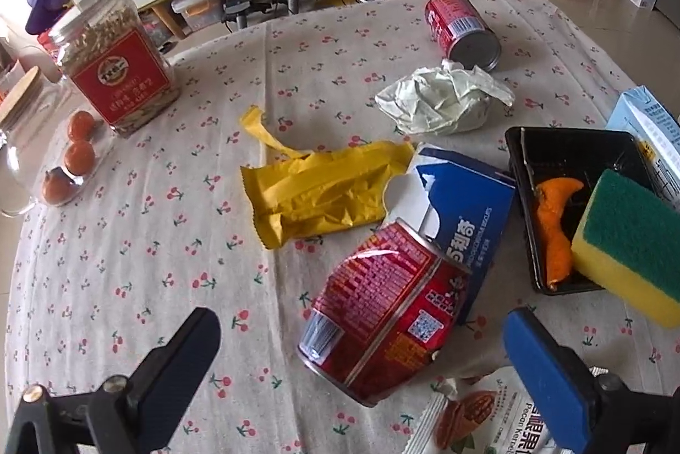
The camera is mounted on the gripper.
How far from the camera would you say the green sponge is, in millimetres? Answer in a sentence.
The depth of the green sponge is 124 mm.
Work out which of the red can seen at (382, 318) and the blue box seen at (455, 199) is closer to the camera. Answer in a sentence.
Of the red can seen at (382, 318) and the blue box seen at (455, 199), the shallower in depth is the red can.
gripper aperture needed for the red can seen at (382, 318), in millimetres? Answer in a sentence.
The red can seen at (382, 318) is roughly 64 mm across.
